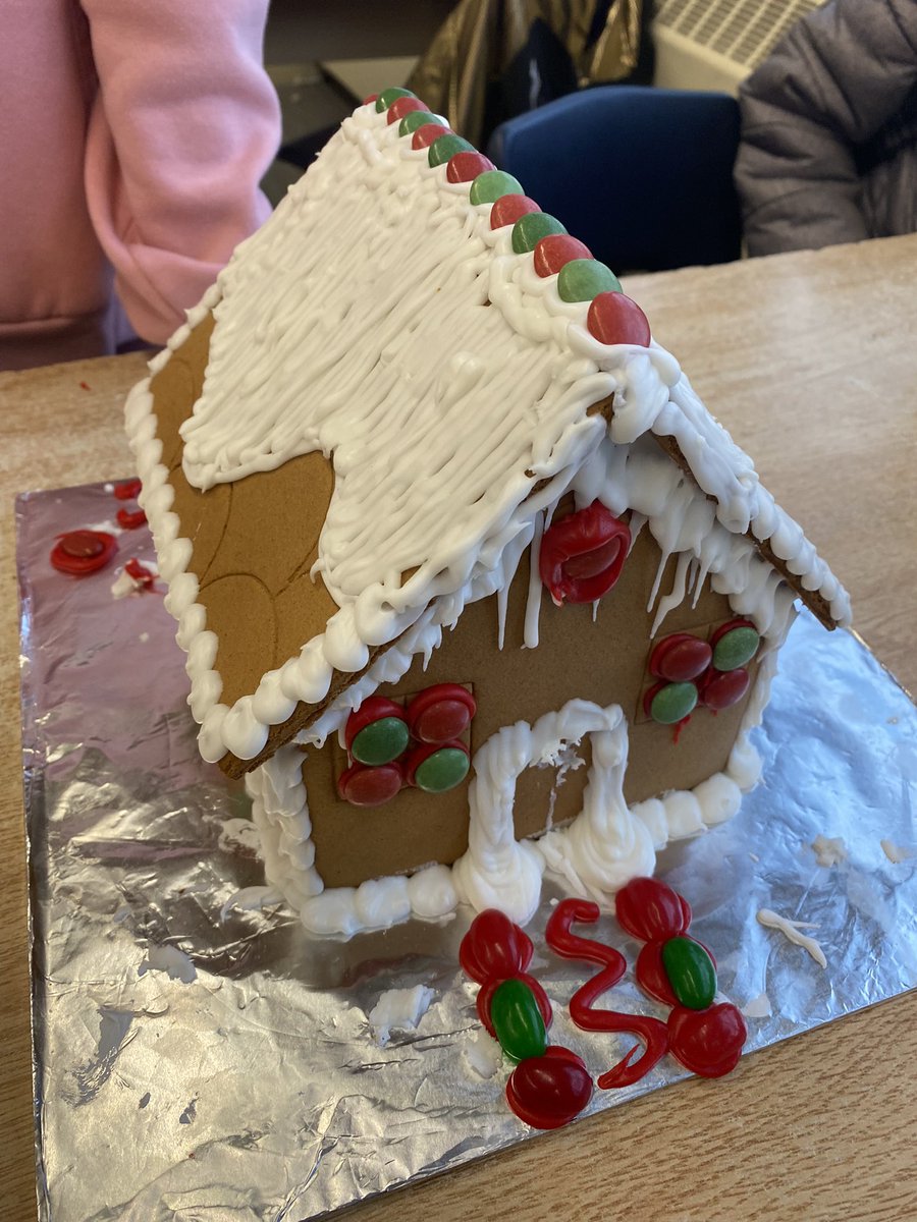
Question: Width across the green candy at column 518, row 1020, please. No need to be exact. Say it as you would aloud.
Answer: twelve millimetres

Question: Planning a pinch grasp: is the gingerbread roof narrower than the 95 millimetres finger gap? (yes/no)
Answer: no

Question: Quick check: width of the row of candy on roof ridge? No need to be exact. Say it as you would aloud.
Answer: eleven millimetres

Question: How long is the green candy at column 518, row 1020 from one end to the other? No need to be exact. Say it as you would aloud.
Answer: nineteen millimetres

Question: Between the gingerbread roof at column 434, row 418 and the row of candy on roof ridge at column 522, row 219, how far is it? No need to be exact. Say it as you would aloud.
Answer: fifty-three millimetres

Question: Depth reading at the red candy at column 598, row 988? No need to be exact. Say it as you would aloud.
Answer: three hundred sixty-seven millimetres

